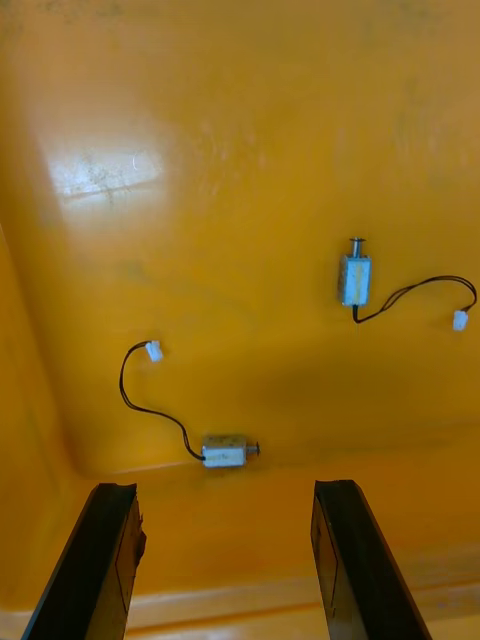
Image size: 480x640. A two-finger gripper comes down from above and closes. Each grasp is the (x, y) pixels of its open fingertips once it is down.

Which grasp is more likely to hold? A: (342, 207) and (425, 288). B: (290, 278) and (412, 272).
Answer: B

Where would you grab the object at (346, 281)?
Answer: [[315, 272], [389, 270]]

